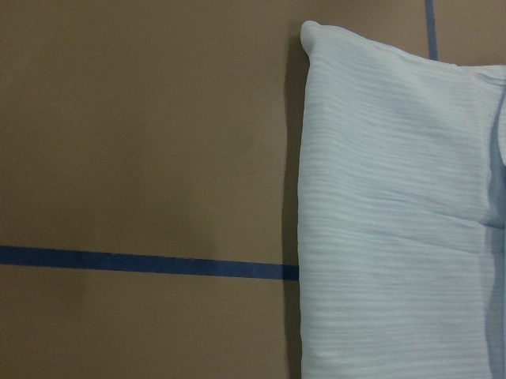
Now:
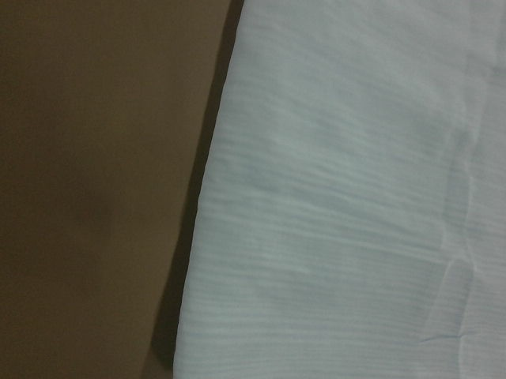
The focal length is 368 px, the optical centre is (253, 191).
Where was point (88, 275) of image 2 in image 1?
out of view
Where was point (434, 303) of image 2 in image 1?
out of view
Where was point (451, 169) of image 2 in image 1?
out of view
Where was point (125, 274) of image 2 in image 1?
out of view
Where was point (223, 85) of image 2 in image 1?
out of view
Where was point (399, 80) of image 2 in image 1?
out of view
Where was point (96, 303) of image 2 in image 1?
out of view
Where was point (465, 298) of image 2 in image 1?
out of view
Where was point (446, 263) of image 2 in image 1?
out of view
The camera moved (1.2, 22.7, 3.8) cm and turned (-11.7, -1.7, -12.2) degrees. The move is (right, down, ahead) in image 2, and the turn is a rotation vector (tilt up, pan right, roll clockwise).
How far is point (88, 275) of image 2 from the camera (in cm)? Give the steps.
In image 1: out of view, so can't triangulate
Depth ~ 19.2 cm
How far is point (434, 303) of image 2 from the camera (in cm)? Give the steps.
In image 1: out of view, so can't triangulate
Depth ~ 26.0 cm
